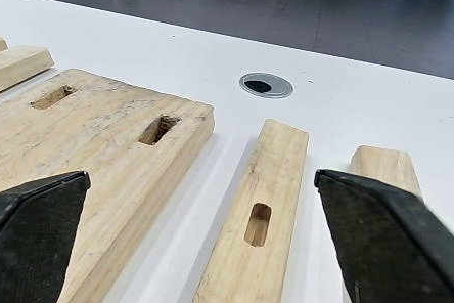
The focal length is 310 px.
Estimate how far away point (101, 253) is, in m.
0.140
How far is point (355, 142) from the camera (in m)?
0.278
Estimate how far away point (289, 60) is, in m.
0.411
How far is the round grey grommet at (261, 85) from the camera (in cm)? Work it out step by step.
Real span ≈ 5.9 cm
Edge pixels: (240, 85), (290, 85)
Apparent span = 290 - 240 = 50 px
Depth = focal length · real span / apparent span = 310 · 5.9 / 50 = 36.6 cm
